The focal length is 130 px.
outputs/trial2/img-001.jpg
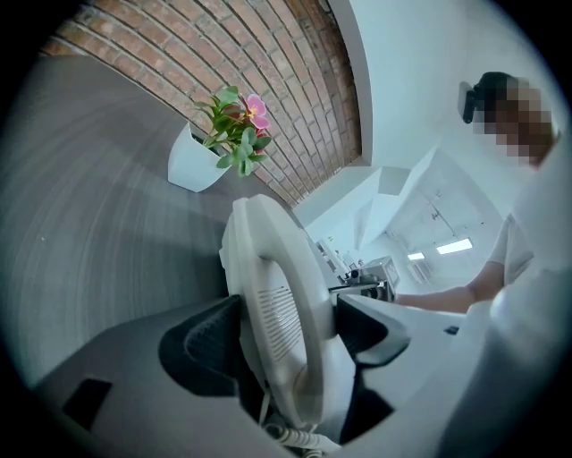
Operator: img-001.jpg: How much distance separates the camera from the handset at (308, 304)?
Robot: around 8.9 centimeters
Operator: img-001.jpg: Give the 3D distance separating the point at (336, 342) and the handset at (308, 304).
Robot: around 4.4 centimeters
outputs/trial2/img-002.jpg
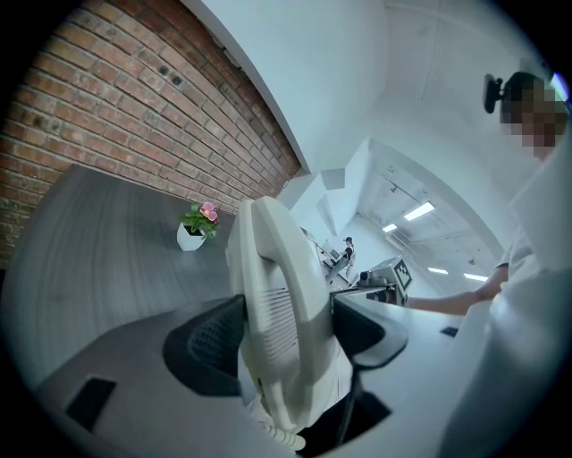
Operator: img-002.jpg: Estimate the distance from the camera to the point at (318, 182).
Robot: around 119.7 centimeters
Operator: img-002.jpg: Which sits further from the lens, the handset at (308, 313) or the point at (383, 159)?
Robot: the point at (383, 159)
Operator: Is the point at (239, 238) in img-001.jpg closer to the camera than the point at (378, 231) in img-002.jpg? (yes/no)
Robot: yes
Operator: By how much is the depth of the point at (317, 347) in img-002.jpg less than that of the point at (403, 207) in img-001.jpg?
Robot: 286.4 centimeters
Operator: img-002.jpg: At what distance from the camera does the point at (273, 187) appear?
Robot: around 111.1 centimeters
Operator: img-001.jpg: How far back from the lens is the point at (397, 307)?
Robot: around 6.6 centimeters
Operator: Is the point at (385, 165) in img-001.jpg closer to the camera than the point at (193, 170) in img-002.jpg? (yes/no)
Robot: no
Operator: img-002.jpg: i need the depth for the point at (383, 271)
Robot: around 22.9 centimeters
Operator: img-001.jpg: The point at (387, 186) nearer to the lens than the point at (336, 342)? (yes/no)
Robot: no
